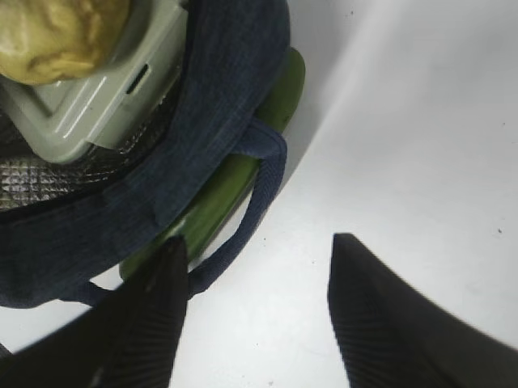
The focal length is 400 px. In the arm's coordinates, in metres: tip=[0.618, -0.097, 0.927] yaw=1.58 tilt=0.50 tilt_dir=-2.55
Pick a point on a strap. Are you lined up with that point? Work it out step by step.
Strap: pixel (259, 187)
Going straight down, the gripper lands at: (314, 214)
Gap right in the image ≈ -0.031 m
Gap up in the image ≈ 0.019 m
Image right, in the arm's axes = (cos(yaw), sin(yaw)) = (cos(1.58), sin(1.58)) = (-0.009, 1.000)
Image up, in the arm's axes = (-sin(yaw), cos(yaw)) = (-1.000, -0.009)
Move = gap right * image right + gap up * image up = -0.031 * (-0.009, 1.000) + 0.019 * (-1.000, -0.009) = (-0.019, -0.031) m
Goal = tip + move = (0.618, -0.097) + (-0.019, -0.031) = (0.599, -0.128) m
Length of the move = sqrt((-0.019)^2 + (-0.031)^2) = 0.036 m
Lined up (within 0.02 m)? 0.036 >= 0.02, so no
